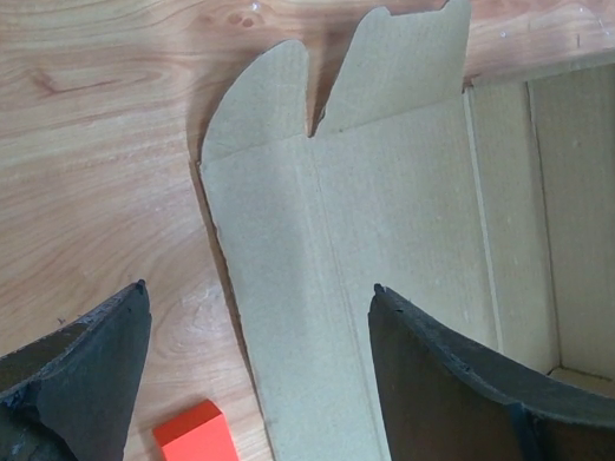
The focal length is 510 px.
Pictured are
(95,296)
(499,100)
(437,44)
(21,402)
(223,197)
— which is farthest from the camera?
(499,100)

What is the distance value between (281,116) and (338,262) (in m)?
0.066

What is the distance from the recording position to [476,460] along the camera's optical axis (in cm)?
7.8

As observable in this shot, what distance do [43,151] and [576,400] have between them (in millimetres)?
152

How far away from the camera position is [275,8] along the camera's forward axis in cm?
19.4

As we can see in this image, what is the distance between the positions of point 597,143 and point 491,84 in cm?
5.5

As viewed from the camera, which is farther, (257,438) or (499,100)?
(499,100)

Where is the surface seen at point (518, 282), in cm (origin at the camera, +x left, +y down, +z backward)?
(-11.3, 2.8, -28.4)

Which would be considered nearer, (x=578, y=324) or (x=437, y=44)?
(x=437, y=44)

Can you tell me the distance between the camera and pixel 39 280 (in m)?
0.155

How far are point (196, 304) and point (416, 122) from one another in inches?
5.08

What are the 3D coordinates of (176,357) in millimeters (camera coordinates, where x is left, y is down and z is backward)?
(48, 47, -183)

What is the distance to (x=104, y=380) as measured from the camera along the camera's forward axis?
10.1 centimetres

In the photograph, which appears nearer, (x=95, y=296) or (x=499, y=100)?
(x=95, y=296)

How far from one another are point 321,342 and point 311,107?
98mm

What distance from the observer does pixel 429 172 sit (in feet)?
0.802

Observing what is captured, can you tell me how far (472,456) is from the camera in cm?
7.9

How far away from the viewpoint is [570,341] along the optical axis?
289 mm

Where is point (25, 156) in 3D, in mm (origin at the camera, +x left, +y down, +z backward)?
(87, -23, -150)

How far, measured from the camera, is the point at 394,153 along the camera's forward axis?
232 mm

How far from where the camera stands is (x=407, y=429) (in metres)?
0.111

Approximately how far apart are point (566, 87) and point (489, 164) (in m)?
0.048

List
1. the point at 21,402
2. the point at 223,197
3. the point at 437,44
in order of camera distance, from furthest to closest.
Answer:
1. the point at 437,44
2. the point at 223,197
3. the point at 21,402
